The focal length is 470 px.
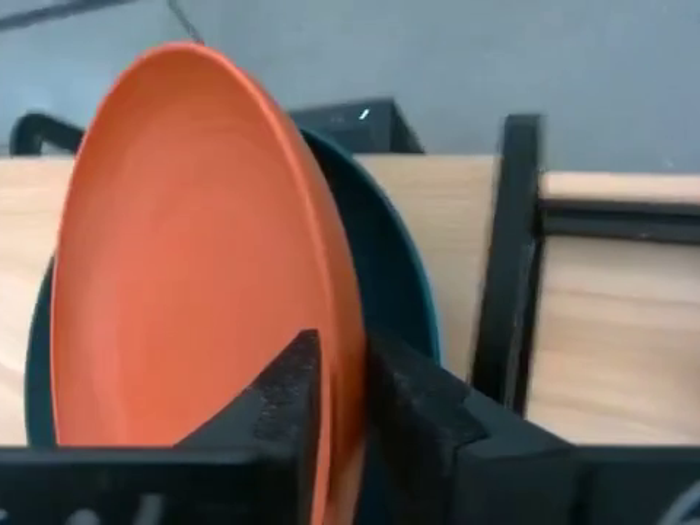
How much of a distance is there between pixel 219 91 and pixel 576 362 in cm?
27.0

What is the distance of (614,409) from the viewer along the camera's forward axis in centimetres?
29.7

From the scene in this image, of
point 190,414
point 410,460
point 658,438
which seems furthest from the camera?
point 658,438

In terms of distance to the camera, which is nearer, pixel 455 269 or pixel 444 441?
pixel 444 441

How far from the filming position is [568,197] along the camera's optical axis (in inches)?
12.70

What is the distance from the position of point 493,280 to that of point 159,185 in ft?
0.439

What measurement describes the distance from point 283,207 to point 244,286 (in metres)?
0.038

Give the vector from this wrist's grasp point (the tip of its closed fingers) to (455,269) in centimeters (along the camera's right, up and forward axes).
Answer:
(4.4, 1.6, 9.2)

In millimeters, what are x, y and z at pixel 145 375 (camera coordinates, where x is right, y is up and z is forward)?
(-90, -50, 199)

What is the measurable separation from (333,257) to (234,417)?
0.043 metres

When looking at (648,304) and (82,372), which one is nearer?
(82,372)

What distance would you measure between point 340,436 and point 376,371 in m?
0.014

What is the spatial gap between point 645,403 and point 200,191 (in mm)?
280

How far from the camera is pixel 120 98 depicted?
17.6 centimetres

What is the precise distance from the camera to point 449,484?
0.220 ft

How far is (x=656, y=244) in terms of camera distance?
307mm

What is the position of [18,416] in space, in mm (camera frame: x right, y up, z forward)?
(-205, -95, 271)

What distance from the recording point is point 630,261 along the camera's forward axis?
31.0 centimetres

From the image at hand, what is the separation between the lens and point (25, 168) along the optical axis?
12.16 inches

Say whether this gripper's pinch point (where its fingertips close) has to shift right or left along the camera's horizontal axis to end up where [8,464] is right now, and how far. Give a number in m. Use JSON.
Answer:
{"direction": "left", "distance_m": 0.025}

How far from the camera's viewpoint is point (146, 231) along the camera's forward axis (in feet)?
0.649

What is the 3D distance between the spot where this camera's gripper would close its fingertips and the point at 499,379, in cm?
7.2

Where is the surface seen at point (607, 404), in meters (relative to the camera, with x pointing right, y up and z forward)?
(0.153, -0.086, 0.299)

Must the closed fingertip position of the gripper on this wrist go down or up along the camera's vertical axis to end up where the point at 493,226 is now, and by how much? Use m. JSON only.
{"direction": "up", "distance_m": 0.032}

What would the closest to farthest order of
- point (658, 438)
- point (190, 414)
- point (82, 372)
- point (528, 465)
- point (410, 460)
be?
point (528, 465) → point (410, 460) → point (190, 414) → point (82, 372) → point (658, 438)

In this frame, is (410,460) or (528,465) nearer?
(528,465)

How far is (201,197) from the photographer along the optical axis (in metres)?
0.172
